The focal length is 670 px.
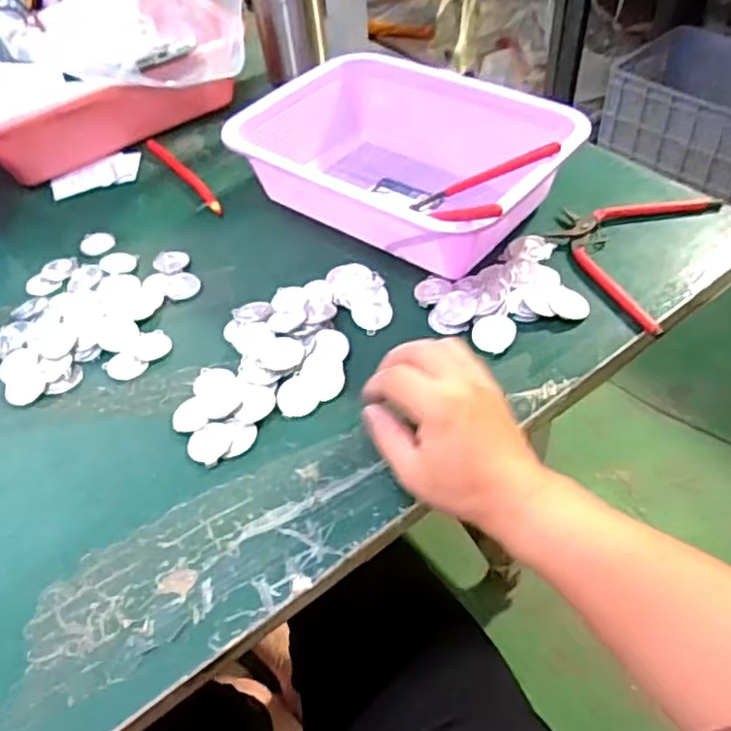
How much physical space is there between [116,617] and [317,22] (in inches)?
24.97

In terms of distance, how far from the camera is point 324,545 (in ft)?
1.269

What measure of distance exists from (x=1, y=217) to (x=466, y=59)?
5.874 ft

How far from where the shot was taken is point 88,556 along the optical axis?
39.6 cm

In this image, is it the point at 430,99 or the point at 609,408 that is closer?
the point at 430,99

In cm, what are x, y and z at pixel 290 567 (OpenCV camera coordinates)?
(-4.2, 11.4, 38.0)

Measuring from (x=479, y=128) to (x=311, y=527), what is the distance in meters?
0.395

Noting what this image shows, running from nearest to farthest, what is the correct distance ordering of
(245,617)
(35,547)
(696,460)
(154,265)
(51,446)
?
(245,617) → (35,547) → (51,446) → (154,265) → (696,460)

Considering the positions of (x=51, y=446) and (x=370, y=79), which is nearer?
(x=51, y=446)

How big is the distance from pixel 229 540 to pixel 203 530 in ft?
0.061

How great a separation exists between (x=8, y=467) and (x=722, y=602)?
0.428 meters

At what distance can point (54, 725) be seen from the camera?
0.333m

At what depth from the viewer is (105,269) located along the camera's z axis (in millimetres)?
567

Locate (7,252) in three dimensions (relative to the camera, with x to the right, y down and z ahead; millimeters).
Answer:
(-324, -102, 613)

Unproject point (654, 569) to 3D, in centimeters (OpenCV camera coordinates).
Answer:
(13.6, 9.6, 31.6)

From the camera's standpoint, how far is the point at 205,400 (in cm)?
46.3

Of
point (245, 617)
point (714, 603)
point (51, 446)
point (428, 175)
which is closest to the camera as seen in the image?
point (714, 603)

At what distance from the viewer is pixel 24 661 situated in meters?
0.356

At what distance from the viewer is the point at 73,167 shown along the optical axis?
0.679 metres

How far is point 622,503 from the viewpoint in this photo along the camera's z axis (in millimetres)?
1207

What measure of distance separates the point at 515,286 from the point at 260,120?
28.1 centimetres

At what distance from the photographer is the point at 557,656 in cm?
48.5

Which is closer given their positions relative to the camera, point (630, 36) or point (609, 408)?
point (609, 408)
